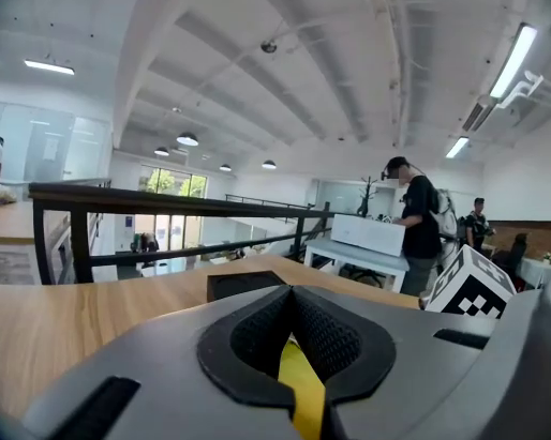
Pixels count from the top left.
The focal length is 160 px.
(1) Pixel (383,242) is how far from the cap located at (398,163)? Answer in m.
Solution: 0.73
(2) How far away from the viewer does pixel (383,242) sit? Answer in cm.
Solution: 112
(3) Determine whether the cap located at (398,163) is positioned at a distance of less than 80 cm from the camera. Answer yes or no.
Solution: No.
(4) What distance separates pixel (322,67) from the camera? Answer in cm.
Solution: 200
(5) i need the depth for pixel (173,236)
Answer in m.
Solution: 6.05
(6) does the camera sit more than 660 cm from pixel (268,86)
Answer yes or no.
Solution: No.
